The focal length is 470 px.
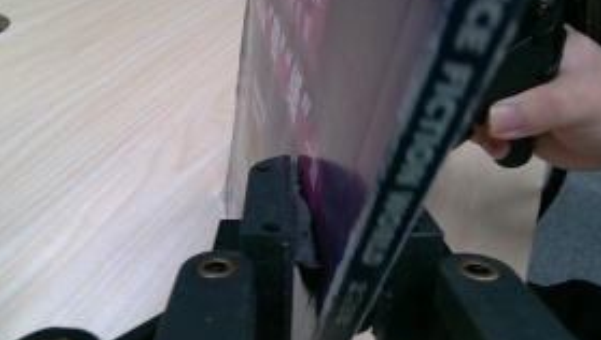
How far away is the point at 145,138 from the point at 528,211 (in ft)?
0.97

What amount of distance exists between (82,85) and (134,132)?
0.08 m

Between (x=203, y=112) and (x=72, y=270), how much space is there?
168 millimetres

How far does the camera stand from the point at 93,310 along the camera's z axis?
0.25 meters

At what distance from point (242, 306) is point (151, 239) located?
244mm

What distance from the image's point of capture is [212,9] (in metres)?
0.51

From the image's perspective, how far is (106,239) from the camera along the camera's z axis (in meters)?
0.29

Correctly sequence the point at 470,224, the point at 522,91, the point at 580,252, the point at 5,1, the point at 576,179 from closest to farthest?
the point at 522,91, the point at 470,224, the point at 5,1, the point at 580,252, the point at 576,179

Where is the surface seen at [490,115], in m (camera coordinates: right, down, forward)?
(0.090, -0.026, 0.226)

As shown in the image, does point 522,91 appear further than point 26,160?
No

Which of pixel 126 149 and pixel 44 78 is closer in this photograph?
pixel 126 149

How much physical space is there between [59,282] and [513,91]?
0.26m

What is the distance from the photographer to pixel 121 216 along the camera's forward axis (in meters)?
0.30

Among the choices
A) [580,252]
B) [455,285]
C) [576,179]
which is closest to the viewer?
[455,285]

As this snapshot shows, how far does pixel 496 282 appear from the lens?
0.07 m

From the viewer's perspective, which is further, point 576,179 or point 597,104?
point 576,179

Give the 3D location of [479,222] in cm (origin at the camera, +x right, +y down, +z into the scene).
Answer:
(12.8, 3.8, 34.0)

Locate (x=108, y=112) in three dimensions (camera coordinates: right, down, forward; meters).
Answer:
(-0.155, -0.046, 0.371)

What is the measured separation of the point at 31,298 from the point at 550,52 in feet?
0.97

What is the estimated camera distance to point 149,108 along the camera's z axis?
382mm

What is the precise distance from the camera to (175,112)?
38.2 centimetres

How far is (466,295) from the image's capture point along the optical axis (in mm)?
68

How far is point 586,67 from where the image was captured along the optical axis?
0.24 meters
